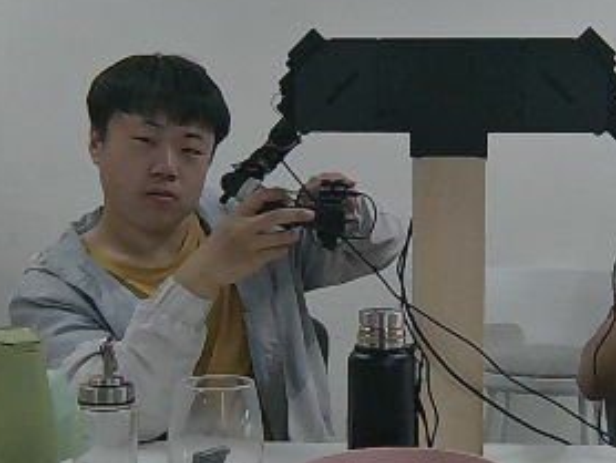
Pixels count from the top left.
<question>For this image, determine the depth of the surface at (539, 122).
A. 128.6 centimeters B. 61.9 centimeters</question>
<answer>A. 128.6 centimeters</answer>
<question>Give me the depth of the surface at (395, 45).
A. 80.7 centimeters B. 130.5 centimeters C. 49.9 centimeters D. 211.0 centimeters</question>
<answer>B. 130.5 centimeters</answer>
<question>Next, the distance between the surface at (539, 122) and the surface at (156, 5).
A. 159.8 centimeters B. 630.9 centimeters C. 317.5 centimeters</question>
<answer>A. 159.8 centimeters</answer>
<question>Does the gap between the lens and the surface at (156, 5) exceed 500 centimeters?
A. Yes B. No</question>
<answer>B. No</answer>
